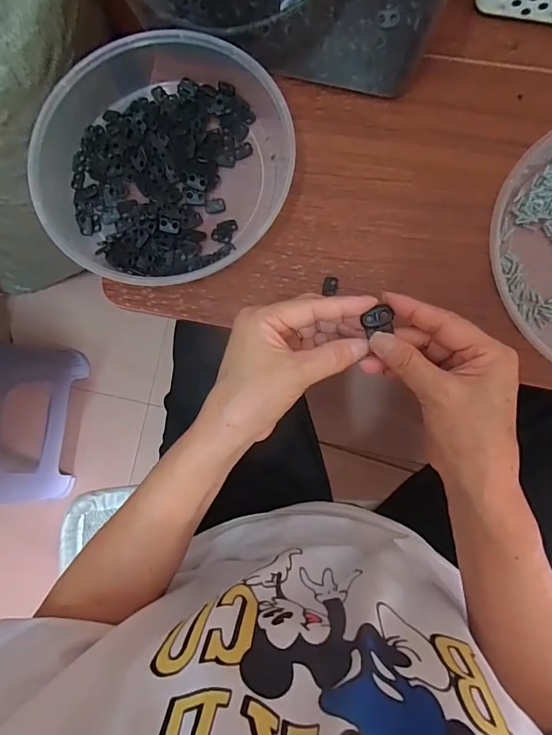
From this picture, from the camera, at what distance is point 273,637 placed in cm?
24.6

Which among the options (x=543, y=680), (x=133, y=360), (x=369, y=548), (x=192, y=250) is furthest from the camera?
(x=133, y=360)

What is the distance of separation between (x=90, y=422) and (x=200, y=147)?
27.84 inches

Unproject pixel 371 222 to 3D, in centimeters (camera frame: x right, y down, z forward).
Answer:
(8.8, -13.3, 40.7)

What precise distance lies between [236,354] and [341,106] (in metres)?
0.289

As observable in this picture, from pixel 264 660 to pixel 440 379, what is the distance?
0.187 m

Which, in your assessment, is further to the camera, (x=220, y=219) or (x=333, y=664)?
(x=220, y=219)

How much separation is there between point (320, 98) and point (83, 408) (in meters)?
0.773

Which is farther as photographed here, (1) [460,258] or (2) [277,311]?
(1) [460,258]

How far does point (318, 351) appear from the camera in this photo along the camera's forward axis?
28.7 centimetres

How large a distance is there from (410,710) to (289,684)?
0.195 feet

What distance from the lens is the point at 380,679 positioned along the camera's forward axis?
0.229 m

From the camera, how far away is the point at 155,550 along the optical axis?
31.2 centimetres

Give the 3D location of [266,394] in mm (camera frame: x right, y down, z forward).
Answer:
(-6, 17, 279)

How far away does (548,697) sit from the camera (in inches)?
11.03

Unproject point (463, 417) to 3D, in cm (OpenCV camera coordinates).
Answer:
(11.4, 3.1, 26.9)

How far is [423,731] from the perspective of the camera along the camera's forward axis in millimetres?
204

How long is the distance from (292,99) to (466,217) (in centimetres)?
19.7

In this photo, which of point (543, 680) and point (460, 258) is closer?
point (543, 680)

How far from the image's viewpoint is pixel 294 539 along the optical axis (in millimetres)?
397

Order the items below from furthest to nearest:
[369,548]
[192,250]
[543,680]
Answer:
[192,250]
[369,548]
[543,680]

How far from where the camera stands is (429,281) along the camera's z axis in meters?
0.392

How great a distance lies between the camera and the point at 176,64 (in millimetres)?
424
